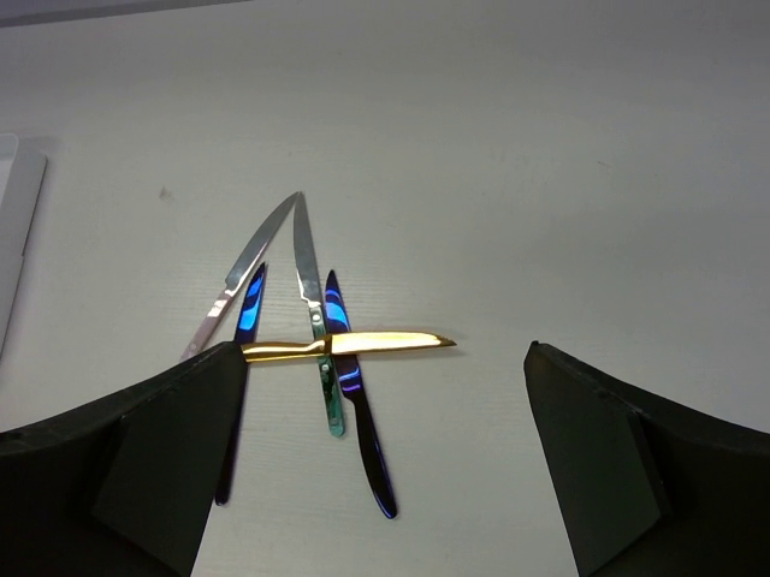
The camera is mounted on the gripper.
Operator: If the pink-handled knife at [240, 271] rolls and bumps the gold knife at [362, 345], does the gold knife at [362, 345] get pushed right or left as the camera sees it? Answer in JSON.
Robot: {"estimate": "right"}
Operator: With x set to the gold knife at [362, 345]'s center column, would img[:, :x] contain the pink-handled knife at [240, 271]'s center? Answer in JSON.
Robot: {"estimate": "yes"}
